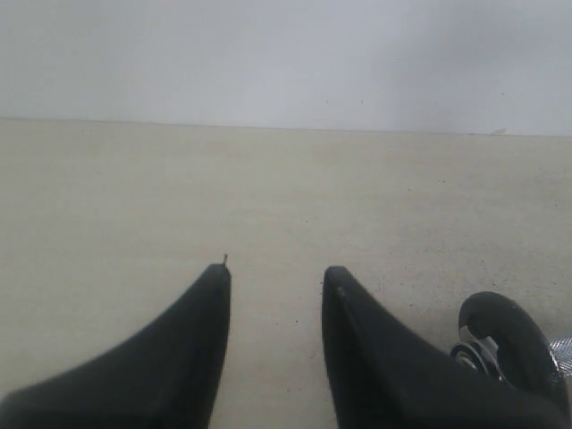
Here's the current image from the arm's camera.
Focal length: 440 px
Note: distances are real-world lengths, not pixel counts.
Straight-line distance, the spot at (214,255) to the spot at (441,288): 206 mm.
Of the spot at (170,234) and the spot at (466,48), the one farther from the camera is the spot at (466,48).
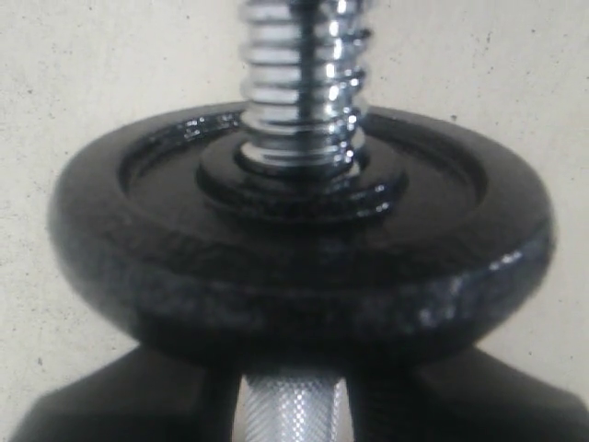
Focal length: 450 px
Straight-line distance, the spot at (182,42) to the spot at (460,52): 116 mm.
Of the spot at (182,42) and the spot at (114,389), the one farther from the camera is the spot at (182,42).
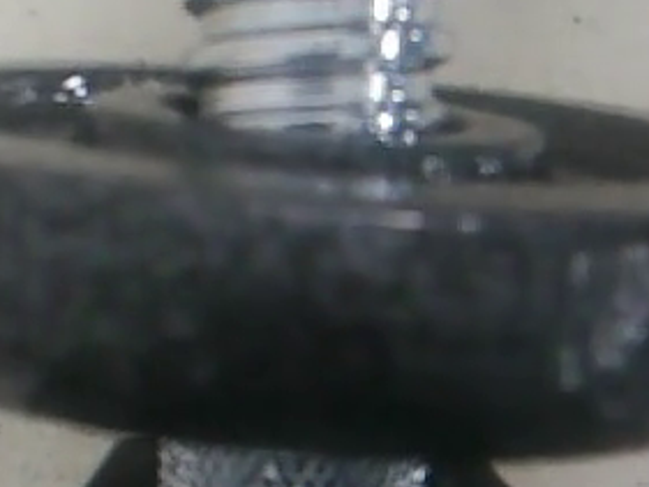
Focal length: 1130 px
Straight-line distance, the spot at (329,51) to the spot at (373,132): 8 mm.
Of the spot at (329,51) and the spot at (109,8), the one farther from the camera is the spot at (109,8).
